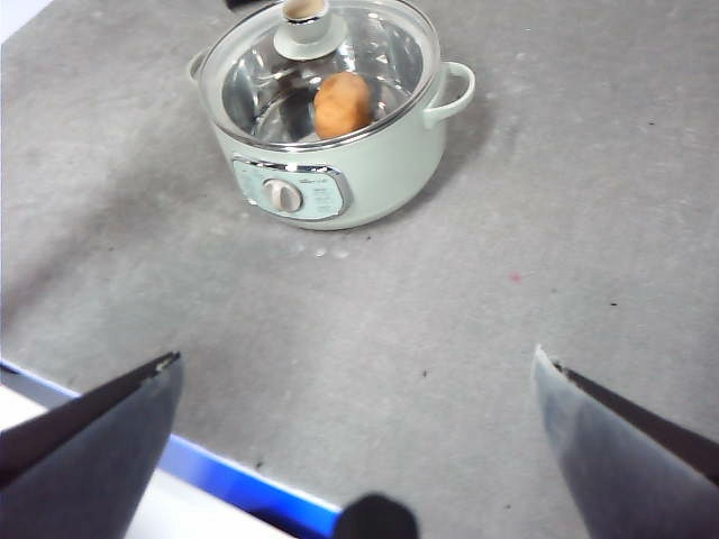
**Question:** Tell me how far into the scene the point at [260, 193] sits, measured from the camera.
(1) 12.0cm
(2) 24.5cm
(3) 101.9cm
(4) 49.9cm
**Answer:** 4

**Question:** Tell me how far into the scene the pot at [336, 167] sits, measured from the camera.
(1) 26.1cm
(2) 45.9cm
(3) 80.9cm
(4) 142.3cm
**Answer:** 2

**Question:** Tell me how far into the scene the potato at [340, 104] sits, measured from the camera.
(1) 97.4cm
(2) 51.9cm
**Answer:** 2

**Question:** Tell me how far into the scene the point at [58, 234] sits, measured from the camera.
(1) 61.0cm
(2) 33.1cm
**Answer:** 1

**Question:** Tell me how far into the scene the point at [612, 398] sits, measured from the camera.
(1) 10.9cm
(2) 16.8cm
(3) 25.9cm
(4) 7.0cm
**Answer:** 1

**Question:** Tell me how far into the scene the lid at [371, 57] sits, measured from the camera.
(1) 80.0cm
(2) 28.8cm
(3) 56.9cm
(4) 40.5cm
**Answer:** 3

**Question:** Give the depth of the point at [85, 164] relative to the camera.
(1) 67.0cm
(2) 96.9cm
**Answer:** 1

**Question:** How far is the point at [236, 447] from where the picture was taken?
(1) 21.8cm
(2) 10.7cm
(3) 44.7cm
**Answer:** 3

